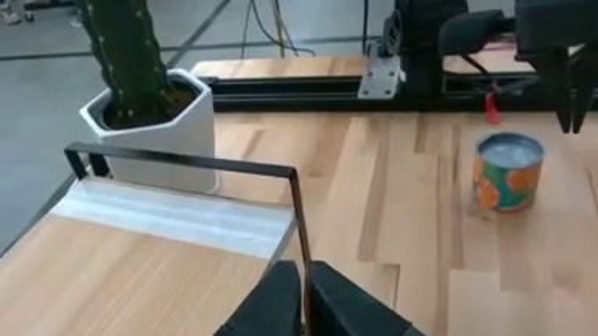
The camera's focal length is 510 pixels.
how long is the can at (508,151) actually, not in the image 8.1 cm
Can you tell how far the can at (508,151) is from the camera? 49.8 cm
